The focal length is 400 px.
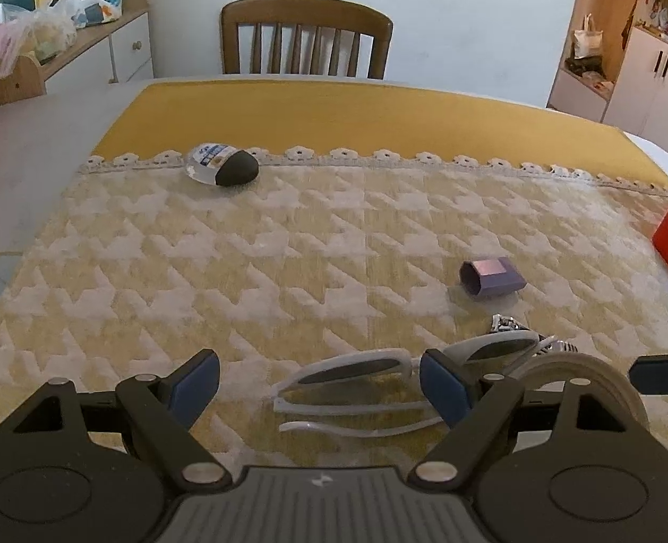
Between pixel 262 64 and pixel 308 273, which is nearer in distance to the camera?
pixel 308 273

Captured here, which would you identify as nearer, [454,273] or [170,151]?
[454,273]

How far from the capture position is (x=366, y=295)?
20.4 cm

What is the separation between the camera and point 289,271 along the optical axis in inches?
8.28

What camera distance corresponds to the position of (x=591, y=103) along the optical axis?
2140 mm

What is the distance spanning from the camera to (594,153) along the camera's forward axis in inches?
14.93

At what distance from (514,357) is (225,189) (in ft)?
0.666

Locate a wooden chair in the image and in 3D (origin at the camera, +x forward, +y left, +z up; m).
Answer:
[307, 11], at (0.830, 0.062, 0.642)

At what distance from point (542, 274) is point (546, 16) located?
1193mm

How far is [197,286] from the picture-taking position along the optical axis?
0.646 feet

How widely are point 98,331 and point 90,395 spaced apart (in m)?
0.097

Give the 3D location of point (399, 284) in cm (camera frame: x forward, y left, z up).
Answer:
(21.1, -3.5, -0.7)

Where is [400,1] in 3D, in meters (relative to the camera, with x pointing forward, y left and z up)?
(0.896, -0.188, 0.735)

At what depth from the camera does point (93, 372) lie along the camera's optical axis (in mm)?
154

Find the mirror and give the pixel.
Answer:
(590, 369)

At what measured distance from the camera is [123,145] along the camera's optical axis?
293 millimetres

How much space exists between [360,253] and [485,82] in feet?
3.785

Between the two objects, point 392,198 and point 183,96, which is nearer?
point 392,198

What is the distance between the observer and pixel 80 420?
0.069 m

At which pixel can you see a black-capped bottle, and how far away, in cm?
(224, 164), 25.2 cm
